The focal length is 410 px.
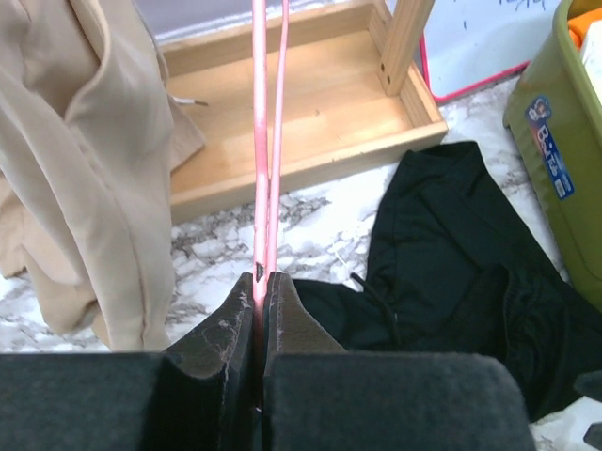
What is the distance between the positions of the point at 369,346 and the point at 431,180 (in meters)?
0.226

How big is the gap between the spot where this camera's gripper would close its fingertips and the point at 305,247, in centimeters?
36.0

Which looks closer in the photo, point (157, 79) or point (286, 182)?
point (157, 79)

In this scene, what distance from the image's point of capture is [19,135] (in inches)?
5.91

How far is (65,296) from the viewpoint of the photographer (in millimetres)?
416

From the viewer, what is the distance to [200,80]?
1.901ft

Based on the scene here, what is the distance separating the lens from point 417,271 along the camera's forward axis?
1.593ft

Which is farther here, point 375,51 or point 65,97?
point 375,51

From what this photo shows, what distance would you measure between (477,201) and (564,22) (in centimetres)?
21.0

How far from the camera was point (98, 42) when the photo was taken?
18.1 centimetres

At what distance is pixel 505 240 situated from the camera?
20.03 inches

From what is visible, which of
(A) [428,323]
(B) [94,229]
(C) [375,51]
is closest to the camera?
(B) [94,229]

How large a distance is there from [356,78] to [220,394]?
596 millimetres

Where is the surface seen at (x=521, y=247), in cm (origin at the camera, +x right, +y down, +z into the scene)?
(27.1, 2.7, 50.7)

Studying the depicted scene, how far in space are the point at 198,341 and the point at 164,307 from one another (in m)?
0.255

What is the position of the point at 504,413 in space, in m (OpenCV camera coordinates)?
(0.016, 0.015, 0.031)

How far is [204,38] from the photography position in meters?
0.553

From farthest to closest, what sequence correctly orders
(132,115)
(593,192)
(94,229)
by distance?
1. (593,192)
2. (132,115)
3. (94,229)

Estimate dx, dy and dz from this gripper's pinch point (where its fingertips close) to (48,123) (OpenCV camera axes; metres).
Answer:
(-0.087, -0.061, 0.007)

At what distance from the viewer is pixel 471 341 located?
45.8 centimetres

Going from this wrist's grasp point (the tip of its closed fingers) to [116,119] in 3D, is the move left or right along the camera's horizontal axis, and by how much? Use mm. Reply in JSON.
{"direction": "left", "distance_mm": 83}

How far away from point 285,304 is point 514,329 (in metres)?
0.417

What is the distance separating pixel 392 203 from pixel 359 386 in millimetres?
507

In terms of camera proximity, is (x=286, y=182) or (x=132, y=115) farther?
(x=286, y=182)

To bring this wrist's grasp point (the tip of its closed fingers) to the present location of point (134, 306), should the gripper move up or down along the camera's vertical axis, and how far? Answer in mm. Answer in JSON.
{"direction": "down", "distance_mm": 32}

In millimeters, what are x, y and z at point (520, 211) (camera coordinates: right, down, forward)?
(283, -18, 532)

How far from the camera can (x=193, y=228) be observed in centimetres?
51.2
